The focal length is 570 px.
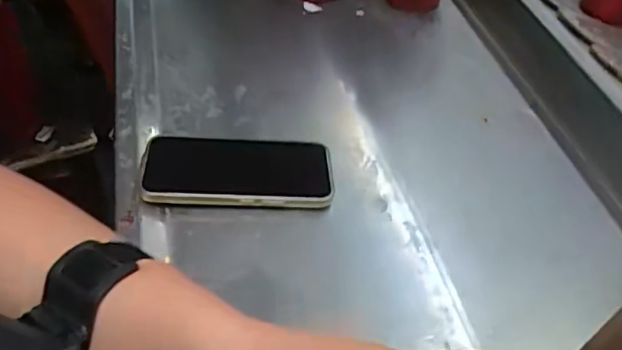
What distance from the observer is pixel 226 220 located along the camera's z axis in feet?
1.529

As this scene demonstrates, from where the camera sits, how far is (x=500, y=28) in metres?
0.736

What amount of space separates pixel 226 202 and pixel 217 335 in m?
0.197

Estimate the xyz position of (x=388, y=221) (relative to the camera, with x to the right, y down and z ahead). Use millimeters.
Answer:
(65, 38, 479)

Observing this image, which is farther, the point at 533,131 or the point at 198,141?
the point at 533,131

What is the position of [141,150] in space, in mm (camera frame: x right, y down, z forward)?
(-144, -21, 485)

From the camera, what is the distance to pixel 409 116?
2.240 ft

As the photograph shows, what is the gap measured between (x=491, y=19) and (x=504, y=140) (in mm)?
216

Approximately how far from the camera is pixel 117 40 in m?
0.586

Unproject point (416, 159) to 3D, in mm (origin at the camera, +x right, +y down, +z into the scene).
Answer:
(125, -19, 682)

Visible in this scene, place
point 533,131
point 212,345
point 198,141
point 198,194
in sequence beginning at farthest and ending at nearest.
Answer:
point 533,131 → point 198,141 → point 198,194 → point 212,345

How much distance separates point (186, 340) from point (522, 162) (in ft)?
1.470

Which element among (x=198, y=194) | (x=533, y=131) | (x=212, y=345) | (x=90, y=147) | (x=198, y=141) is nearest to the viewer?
(x=212, y=345)

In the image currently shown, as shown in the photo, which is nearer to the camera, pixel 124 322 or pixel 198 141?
pixel 124 322

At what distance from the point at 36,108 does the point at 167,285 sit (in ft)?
1.569

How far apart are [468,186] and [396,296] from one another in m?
0.262

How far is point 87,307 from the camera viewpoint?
284 mm

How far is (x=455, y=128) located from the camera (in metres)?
0.655

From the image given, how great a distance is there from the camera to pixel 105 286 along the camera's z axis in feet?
0.940

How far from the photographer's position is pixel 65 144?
673 millimetres

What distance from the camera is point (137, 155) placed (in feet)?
1.586

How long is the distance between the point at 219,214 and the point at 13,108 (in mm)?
344
